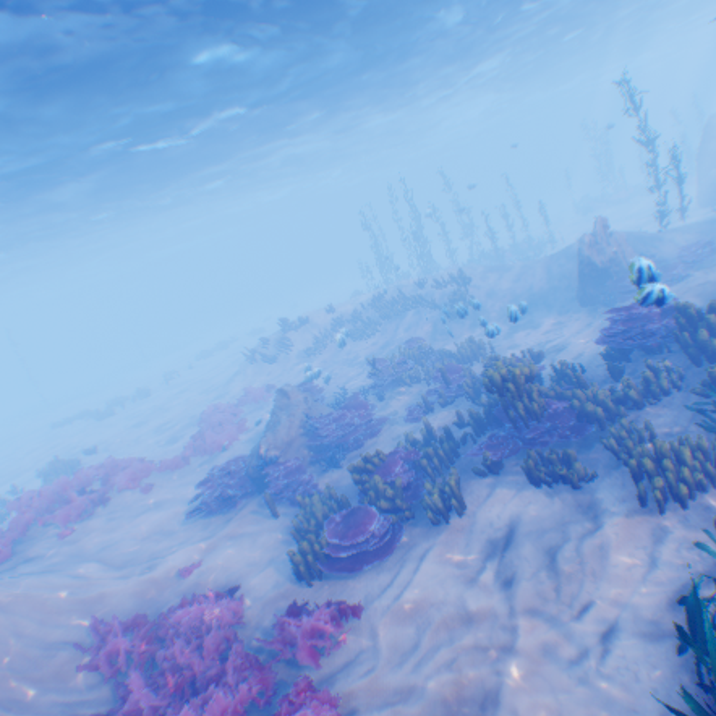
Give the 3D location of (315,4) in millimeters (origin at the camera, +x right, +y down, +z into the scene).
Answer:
(-1312, -11447, 17120)

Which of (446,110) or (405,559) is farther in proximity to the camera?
(446,110)

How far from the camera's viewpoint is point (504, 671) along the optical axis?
6.44m

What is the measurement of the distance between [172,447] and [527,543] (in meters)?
17.1

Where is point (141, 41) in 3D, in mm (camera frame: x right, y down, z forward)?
(-6203, -9190, 15766)

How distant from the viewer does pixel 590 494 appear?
855 centimetres

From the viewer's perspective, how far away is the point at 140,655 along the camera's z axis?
918 centimetres

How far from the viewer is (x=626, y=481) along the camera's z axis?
8385mm

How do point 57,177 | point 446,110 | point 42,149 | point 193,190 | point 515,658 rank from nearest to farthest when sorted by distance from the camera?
point 515,658
point 42,149
point 57,177
point 193,190
point 446,110

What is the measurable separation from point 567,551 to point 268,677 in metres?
4.92

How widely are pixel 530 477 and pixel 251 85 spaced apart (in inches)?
810

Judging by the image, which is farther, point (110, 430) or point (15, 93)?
point (110, 430)

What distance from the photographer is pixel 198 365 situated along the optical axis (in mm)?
43760

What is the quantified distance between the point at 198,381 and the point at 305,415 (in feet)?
73.1

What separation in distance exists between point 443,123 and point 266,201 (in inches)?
943

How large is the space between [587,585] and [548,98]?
2852 inches

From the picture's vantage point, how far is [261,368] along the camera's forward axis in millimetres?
28824

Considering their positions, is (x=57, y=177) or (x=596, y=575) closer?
(x=596, y=575)

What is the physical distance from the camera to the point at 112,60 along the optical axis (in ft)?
53.6

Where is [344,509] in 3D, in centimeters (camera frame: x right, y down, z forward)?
(-24, 312, 1065)

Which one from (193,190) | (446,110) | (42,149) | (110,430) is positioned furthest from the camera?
(446,110)

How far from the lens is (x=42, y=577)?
441 inches

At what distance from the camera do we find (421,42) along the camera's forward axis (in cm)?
2497
